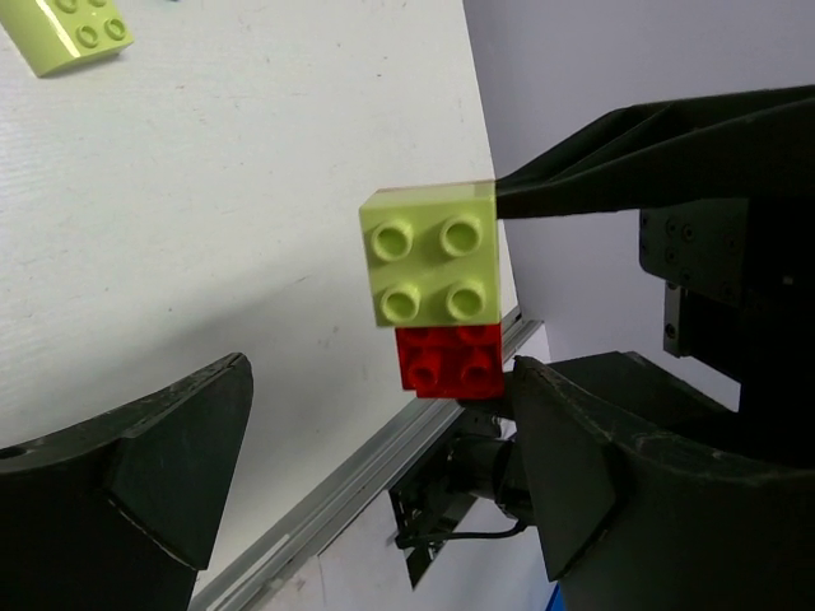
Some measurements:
> Pulling the yellow-green lego @ x=60, y=35 toward the side edge of the photo it's closest to: right or left?
Left.
> If you read the image row by row starting at the top edge, which of the yellow-green lego @ x=60, y=35 or the red lego @ x=446, y=362 comes up first?
The yellow-green lego.
> A robot computes the horizontal offset from the yellow-green lego @ x=60, y=35 to the red lego @ x=446, y=362 in image pixels, with x increasing rightward. Is that offset positive or negative?
Positive.
> To make the red lego @ x=446, y=362 as far from the camera as the yellow-green lego @ x=60, y=35, which way would the red lego @ x=446, y=362 need to move, toward the camera or away from the camera?
Away from the camera.
> When rendering a z-buffer whose values increase with distance from the camera, which has the larger value, the yellow-green lego @ x=60, y=35 or the red lego @ x=446, y=362?
The yellow-green lego.
